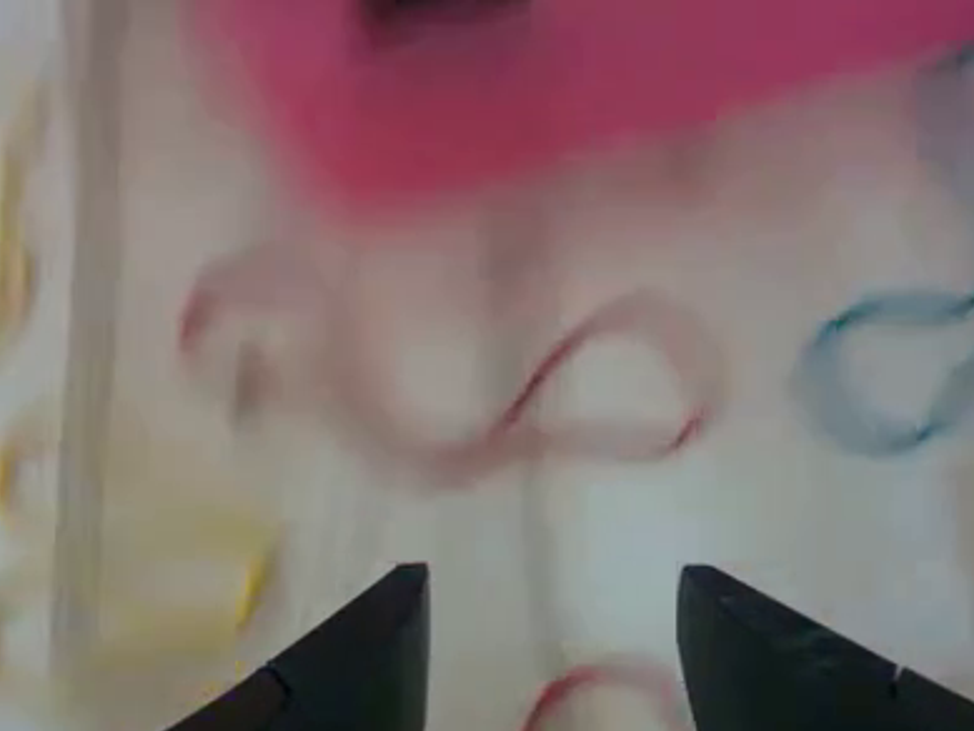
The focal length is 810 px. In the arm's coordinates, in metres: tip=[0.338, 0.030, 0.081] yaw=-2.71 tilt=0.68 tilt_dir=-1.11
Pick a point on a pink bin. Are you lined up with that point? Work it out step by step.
Pink bin: pixel (421, 98)
Going straight down, the gripper lands at: (537, 655)
Gap right in the picture ≈ -0.028 m
Gap up in the picture ≈ 0.146 m
Picture right, in the arm's axes = (cos(yaw), sin(yaw)) = (cos(-2.71), sin(-2.71)) = (-0.908, -0.418)
Picture up, in the arm's axes = (-sin(yaw), cos(yaw)) = (0.418, -0.908)
Move = gap right · picture right + gap up · picture up = -0.028 · (-0.908, -0.418) + 0.146 · (0.418, -0.908) = (0.086, -0.121) m
New position = tip + move = (0.338, 0.030) + (0.086, -0.121) = (0.424, -0.091) m
Length of the move = √(0.086² + (-0.121)²) = 0.148 m
Lined up (within 0.02 m)? 0.148 ≥ 0.02, so no
